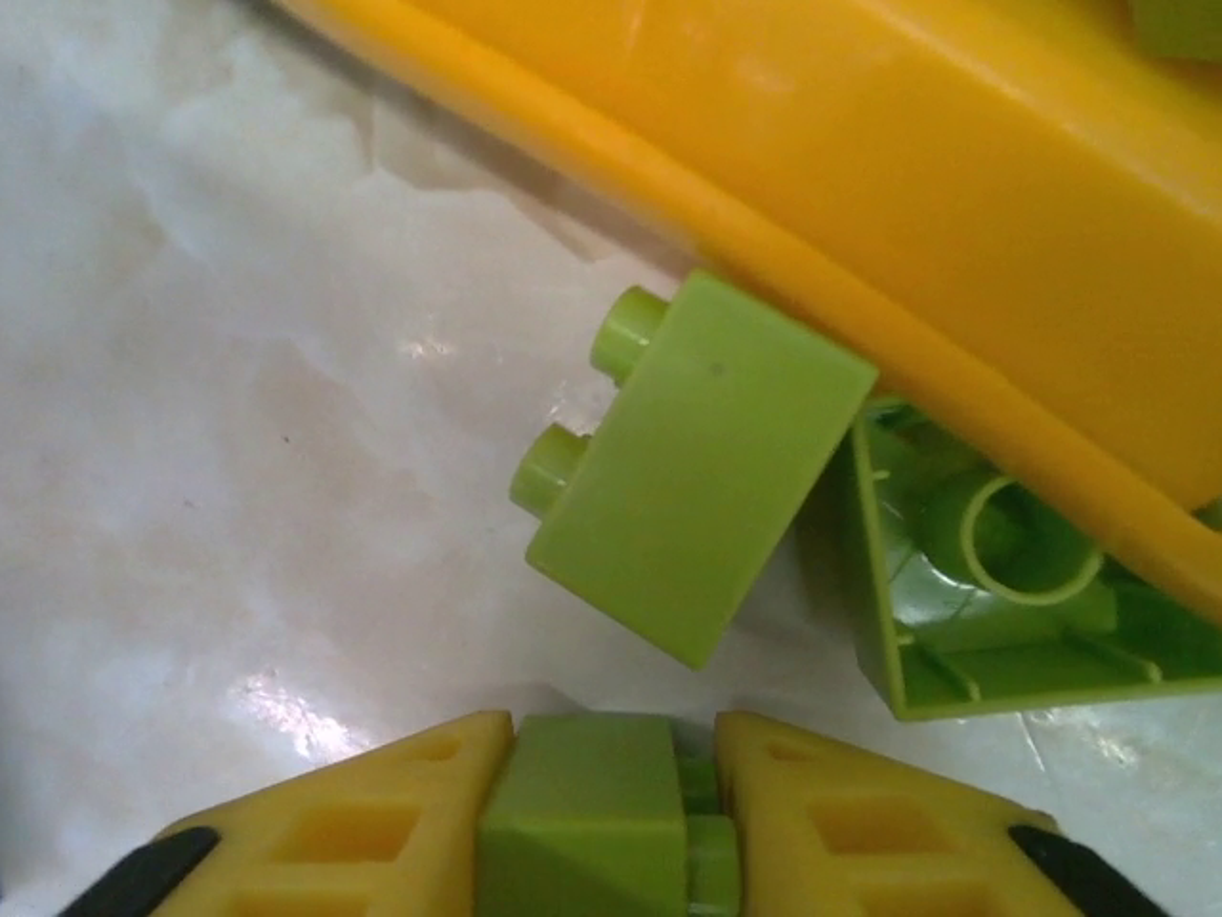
Starting at the glossy orange-yellow open-top plastic bin seen at column 974, row 186 in the picture, would you move down or up to reach the lime green plastic brick seen at column 663, row 511?
a: up
b: down
b
is the glossy orange-yellow open-top plastic bin seen at column 974, row 186 left or right of the lime green plastic brick seen at column 663, row 511 in this picture?
a: left
b: right
b
Considering only width, is the lime green plastic brick seen at column 663, row 511 narrow enough to pass between fingers opened to 0.8 centimeters?
a: No
b: Yes
a
